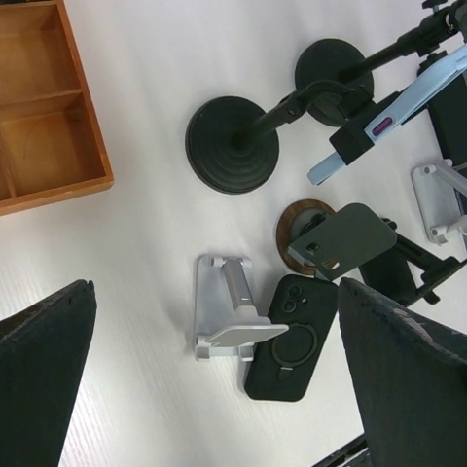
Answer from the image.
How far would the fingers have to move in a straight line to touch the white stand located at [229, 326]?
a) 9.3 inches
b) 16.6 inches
a
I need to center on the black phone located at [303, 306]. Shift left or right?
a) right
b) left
a
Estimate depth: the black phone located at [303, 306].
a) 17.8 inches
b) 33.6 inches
a
